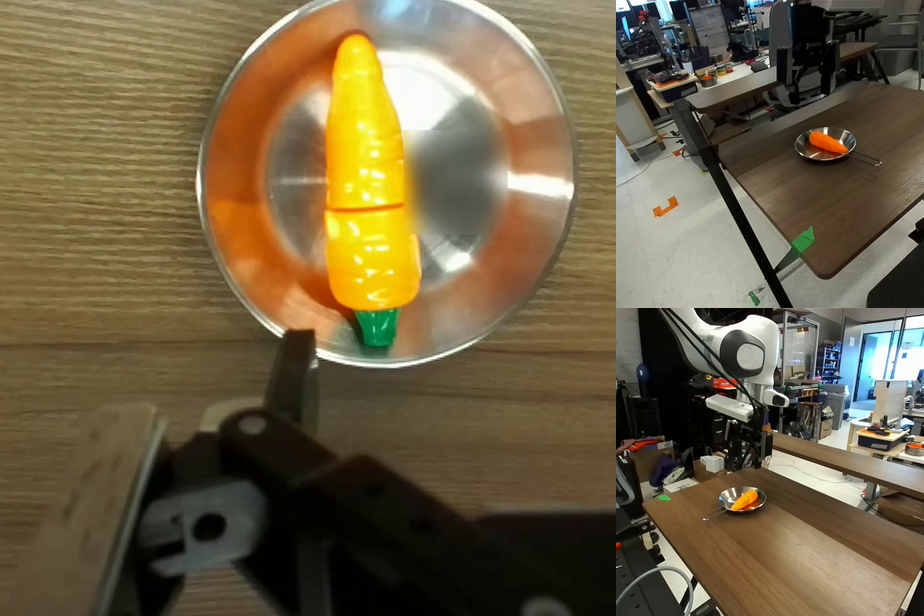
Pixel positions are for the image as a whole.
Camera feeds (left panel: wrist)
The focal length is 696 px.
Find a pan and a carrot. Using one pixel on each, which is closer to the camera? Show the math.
Pan: at (463, 174), depth ≈ 27.9 cm
Carrot: at (367, 174), depth ≈ 24.2 cm
Compare the depths: 24.2 < 27.9
Answer: carrot
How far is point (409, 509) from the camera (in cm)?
8.8
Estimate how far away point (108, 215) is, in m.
0.27
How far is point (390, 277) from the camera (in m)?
0.25
